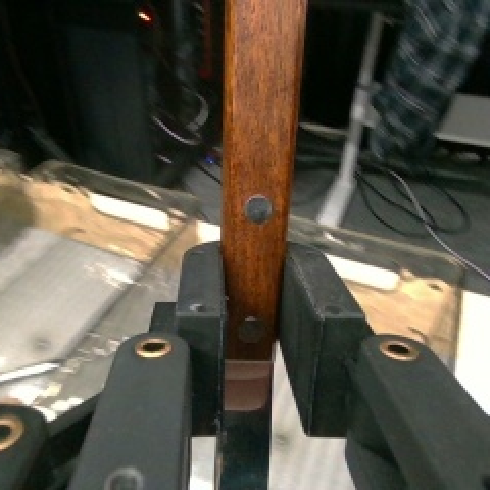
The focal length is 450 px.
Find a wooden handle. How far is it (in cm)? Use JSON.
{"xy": [264, 25], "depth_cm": 7.4}
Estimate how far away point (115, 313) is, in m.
0.27
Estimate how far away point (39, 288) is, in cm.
38.4
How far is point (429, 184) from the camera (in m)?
1.66
